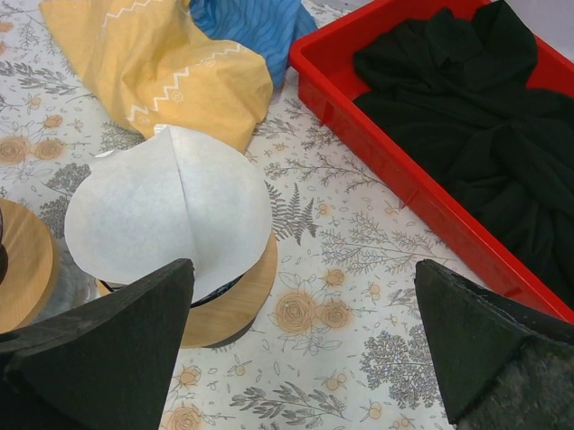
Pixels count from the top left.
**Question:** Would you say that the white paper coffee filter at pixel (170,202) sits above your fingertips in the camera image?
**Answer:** yes

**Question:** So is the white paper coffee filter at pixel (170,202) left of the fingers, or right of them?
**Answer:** left

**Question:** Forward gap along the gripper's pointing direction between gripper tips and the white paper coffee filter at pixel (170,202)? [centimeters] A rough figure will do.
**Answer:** about 5cm

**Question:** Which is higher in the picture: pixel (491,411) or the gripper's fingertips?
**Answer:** the gripper's fingertips

